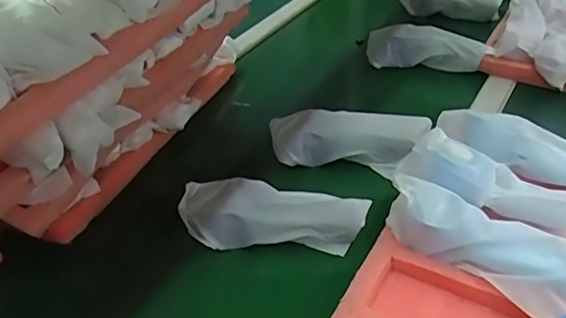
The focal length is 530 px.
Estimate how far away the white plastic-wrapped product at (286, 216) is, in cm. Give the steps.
Edge pixels: (177, 208), (366, 218)
Actual span ≈ 20.3 cm
Span in the image = √((366 − 177)² + (218 − 208)²) = 189 px
Distance from the camera = focal length × actual span / span in the image = 530 × 20.3 / 189 = 56.9 cm
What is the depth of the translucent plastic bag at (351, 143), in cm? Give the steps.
Edge pixels: (270, 121), (426, 132)
Actual span ≈ 19.6 cm
Span in the image = √((426 − 270)² + (132 − 121)²) = 156 px
Distance from the camera = focal length × actual span / span in the image = 530 × 19.6 / 156 = 66.6 cm
